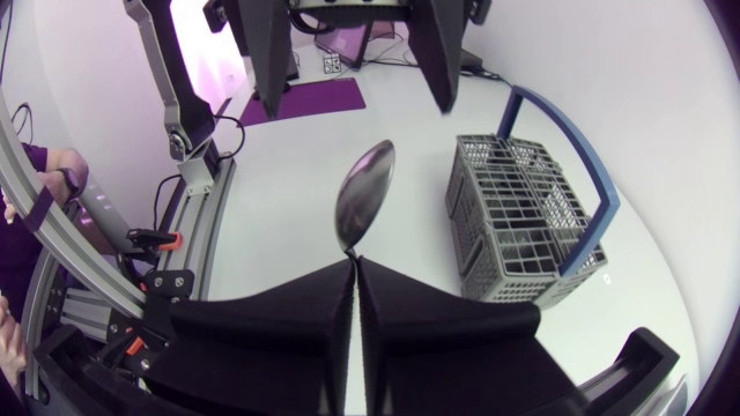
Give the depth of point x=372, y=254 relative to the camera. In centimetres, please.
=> Roughly 35.2 centimetres from the viewpoint.
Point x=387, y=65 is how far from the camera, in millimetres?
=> 939 millimetres or so.
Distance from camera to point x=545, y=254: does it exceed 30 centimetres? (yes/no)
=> no
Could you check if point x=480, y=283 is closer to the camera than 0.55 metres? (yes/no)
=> yes
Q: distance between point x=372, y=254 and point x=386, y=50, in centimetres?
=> About 108.6 centimetres apart.
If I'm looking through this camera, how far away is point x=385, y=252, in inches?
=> Depth: 13.9 inches.
